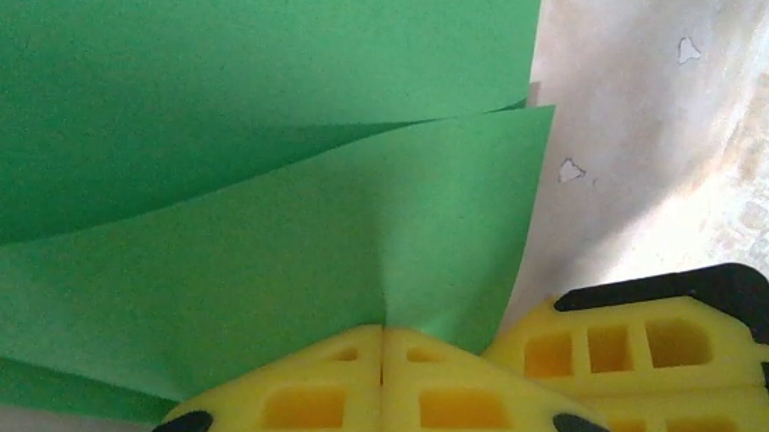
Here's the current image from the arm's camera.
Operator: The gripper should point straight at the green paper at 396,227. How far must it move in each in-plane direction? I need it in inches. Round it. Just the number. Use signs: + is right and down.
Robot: (0, -1)
